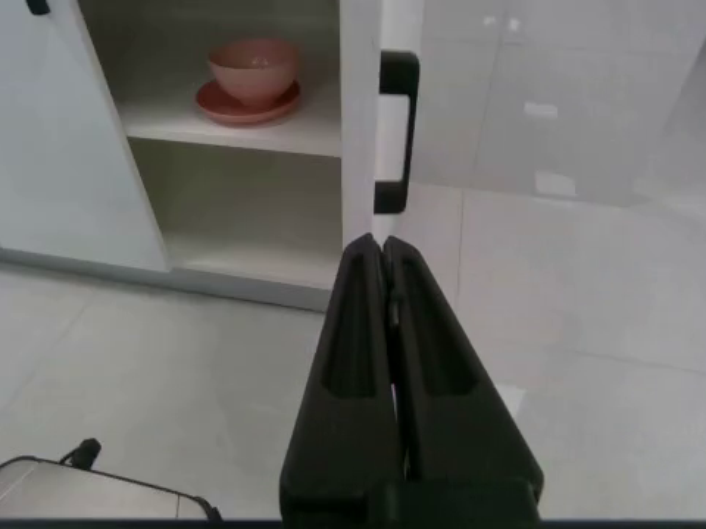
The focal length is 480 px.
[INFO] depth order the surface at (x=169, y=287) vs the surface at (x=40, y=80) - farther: the surface at (x=169, y=287)
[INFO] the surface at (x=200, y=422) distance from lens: 0.749 meters
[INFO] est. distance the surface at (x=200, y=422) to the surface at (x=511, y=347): 0.558 meters
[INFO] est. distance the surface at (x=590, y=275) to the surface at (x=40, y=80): 1.044 meters
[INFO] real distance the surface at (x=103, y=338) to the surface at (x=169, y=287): 0.150 meters
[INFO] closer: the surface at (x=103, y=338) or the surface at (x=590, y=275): the surface at (x=103, y=338)
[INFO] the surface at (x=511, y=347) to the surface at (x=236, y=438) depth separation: 0.158 meters
